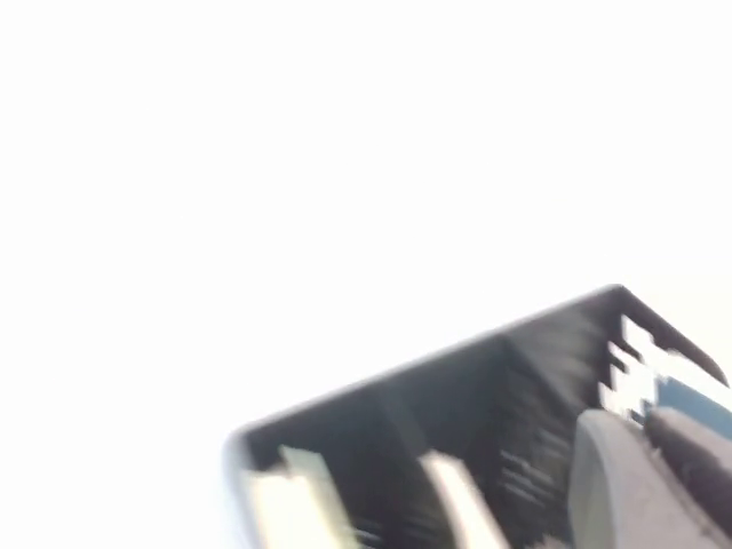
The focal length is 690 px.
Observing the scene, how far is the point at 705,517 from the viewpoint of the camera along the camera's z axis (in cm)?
8.1

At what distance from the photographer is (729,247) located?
0.497 meters

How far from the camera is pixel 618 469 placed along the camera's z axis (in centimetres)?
9.0

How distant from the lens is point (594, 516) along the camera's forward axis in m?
0.100

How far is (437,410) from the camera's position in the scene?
41.3 centimetres

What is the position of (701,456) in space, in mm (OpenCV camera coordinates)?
(46, 23, 93)

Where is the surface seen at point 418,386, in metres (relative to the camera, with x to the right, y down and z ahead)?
(0.033, 0.060, 0.401)

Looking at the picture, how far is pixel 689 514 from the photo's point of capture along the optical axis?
0.261 feet

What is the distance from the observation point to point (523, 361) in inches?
16.50

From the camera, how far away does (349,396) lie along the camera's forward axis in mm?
383

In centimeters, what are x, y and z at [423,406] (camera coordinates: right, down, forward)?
(3.7, 7.3, 40.8)

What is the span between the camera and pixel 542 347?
42.8 cm
